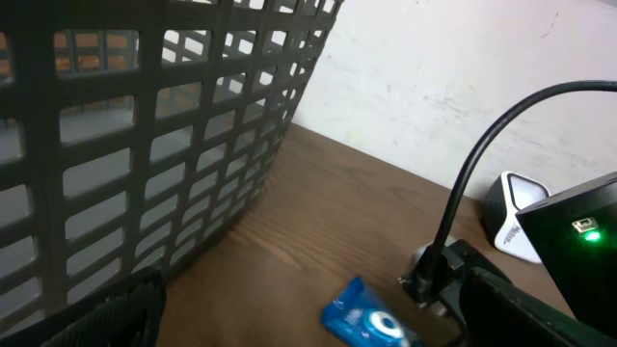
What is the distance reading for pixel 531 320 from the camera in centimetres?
6.5

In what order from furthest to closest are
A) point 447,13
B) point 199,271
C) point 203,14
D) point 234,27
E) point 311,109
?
point 311,109 → point 447,13 → point 199,271 → point 234,27 → point 203,14

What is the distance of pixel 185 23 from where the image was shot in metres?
0.114

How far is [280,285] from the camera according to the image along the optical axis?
0.977 ft

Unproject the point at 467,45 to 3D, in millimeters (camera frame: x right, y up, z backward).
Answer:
(250, 205, -495)

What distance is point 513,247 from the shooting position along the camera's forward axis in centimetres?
46.3

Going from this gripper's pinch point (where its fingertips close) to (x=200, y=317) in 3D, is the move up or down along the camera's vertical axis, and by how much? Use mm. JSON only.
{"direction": "down", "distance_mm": 81}

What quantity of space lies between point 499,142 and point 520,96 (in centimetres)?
8.1

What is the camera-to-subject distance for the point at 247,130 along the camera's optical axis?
0.212m

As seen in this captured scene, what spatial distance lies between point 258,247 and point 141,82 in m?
0.245

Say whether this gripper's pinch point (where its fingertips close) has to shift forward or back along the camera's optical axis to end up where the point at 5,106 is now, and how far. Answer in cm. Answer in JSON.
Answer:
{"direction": "back", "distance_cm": 1.8}

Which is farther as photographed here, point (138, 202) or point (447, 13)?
point (447, 13)

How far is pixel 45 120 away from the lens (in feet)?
0.288

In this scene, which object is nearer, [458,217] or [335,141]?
[458,217]

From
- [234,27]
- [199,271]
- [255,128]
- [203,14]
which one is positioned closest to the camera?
[203,14]

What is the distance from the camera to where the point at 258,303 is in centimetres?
27.6

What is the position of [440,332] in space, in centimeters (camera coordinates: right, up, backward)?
(13.1, -16.0, -31.4)

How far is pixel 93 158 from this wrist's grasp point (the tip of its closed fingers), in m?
0.086

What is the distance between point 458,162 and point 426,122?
9.8 centimetres

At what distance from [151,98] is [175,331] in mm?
191

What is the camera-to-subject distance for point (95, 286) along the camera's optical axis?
0.547 feet

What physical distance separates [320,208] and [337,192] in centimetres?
5.7

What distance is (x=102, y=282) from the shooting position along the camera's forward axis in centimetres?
16.6

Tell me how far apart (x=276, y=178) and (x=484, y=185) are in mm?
402

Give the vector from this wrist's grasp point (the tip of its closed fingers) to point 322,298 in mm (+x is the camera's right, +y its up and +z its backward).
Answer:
(13, -86, -207)

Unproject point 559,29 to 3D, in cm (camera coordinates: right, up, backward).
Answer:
(36.5, 21.2, -45.3)

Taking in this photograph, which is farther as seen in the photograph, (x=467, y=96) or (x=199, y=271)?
(x=467, y=96)
